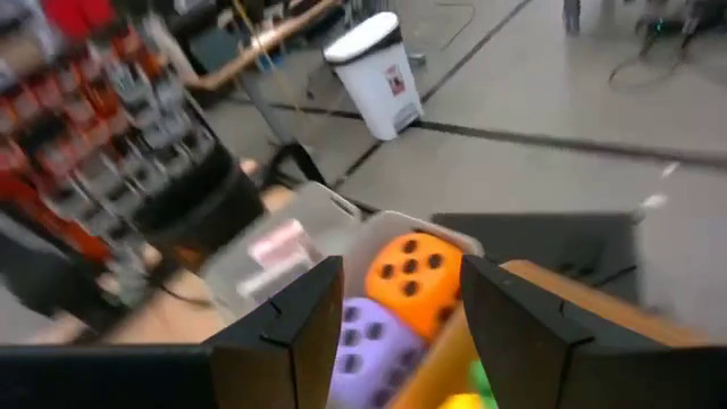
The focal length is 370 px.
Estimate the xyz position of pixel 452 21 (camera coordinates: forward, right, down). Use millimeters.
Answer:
(3279, 791, -1675)

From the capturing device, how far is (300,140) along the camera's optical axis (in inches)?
110.30

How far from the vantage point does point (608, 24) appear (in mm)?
2241

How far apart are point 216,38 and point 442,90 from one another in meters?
1.441

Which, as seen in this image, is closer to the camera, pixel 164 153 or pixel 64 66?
pixel 64 66

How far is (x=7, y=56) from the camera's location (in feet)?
5.137

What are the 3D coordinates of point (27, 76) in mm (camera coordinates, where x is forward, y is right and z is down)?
(1616, -1499, -580)

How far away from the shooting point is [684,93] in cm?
161.2

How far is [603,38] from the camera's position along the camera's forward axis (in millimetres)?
2164

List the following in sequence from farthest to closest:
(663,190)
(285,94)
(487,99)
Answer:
(285,94) → (487,99) → (663,190)

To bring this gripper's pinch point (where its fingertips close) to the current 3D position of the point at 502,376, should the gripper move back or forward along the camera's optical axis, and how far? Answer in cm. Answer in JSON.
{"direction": "back", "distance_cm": 2.9}

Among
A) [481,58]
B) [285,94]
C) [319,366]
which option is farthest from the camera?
[285,94]

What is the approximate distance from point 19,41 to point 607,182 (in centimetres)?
253.9

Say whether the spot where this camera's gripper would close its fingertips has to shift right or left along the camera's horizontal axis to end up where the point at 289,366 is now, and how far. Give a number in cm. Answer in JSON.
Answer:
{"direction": "left", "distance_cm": 2.2}

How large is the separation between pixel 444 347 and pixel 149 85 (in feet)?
6.841

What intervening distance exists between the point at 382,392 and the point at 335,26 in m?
3.085

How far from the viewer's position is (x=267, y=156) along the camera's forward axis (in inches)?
109.51

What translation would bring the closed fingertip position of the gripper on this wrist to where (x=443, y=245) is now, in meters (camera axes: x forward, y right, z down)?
(0.223, 0.061, 0.017)

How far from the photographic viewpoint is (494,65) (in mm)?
2454

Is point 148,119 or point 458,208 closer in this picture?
point 458,208

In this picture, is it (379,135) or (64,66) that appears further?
(379,135)

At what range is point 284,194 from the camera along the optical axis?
671mm

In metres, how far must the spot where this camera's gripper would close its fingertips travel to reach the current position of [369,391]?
0.208

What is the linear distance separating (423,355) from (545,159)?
161.0 centimetres

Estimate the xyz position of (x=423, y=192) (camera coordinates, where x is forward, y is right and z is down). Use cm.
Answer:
(185.3, 29.4, -7.3)

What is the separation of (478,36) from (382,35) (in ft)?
4.255

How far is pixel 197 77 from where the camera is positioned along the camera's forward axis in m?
2.095
